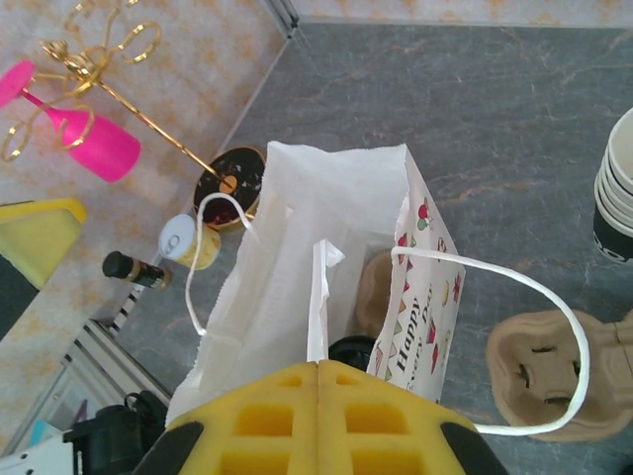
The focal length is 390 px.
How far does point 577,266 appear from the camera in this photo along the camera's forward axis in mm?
411

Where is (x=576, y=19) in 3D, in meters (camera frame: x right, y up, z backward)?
(0.351, 0.295, -0.526)

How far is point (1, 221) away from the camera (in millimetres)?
172

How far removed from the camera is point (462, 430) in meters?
0.061

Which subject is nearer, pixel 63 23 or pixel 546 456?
pixel 546 456

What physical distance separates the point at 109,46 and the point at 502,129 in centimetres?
59.2

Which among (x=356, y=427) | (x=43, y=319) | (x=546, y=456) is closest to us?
(x=356, y=427)

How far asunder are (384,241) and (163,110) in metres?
0.490

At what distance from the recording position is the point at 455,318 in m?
0.440

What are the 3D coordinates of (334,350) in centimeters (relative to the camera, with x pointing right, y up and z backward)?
(1.3, -10.6, -35.2)

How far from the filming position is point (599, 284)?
1.302 ft

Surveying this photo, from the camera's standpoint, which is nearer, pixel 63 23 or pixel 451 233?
pixel 451 233

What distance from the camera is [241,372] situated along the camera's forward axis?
1.011 ft

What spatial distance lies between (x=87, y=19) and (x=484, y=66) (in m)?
0.580

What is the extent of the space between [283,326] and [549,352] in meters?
0.259

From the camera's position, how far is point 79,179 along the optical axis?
620mm

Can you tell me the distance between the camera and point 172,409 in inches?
9.65
